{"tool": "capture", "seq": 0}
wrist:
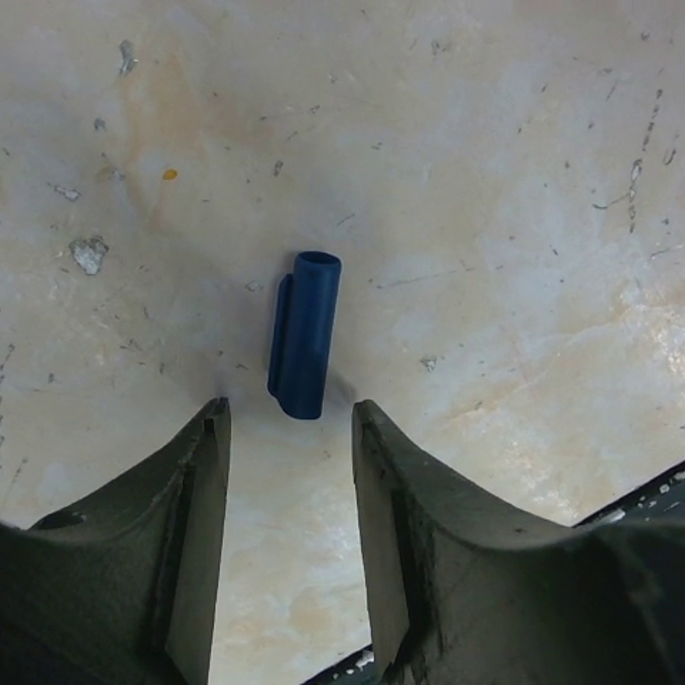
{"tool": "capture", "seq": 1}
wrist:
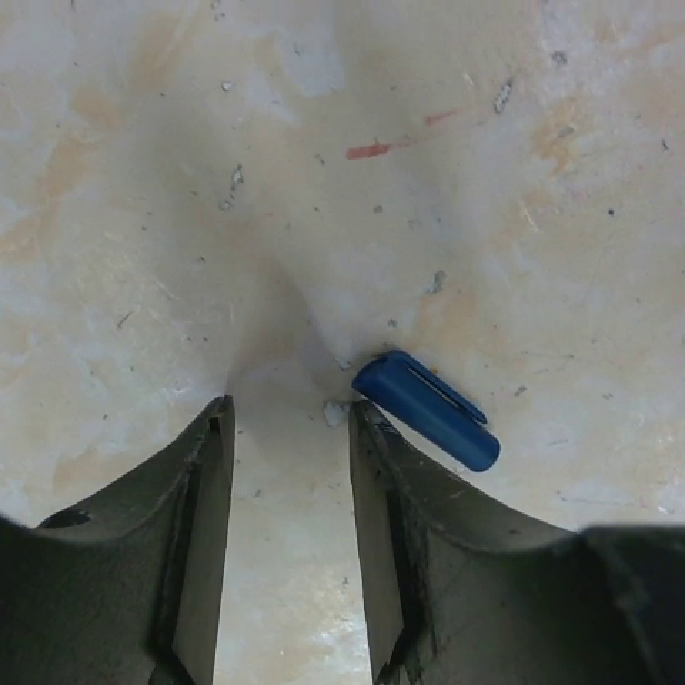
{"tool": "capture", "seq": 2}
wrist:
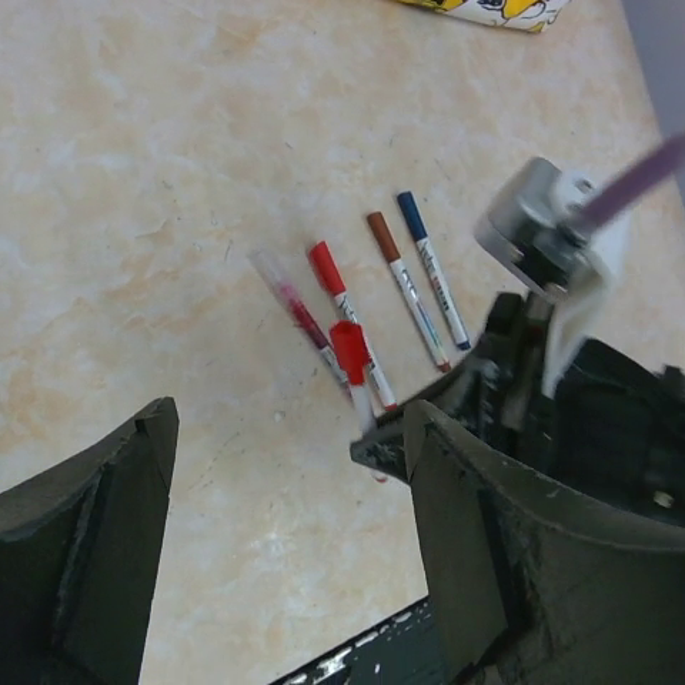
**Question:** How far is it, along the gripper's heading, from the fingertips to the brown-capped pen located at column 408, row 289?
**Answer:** 0.241 metres.

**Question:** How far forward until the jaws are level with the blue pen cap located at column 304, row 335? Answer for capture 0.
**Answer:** 0.007 metres.

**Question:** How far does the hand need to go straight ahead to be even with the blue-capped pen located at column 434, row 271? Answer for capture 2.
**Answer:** 0.263 metres.

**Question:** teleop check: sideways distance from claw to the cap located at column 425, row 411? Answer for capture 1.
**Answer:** 0.033 metres right.

